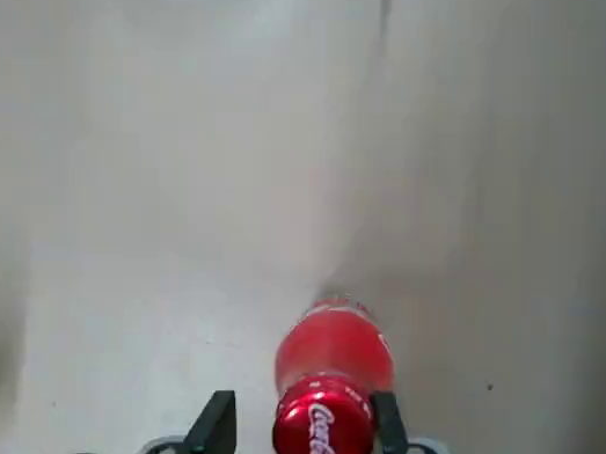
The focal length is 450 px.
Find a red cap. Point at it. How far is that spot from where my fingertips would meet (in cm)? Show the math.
Where the fingertips would meet: pixel (305, 412), depth ≈ 15.6 cm
Red cap: pixel (322, 429), depth ≈ 12.4 cm
Ahead = object depth − fingertip depth = 12.4 − 15.6 = -3.2 cm
Right of the fingertips ≈ 0.7 cm
Down from the fingertips ≈ -0.6 cm
Distance = √(ahead² + right² + down²) = √((-3.2)² + 0.7² + (-0.6)²) = 3.3 cm
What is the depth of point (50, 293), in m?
0.313
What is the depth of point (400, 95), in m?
0.301
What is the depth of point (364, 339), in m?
0.172
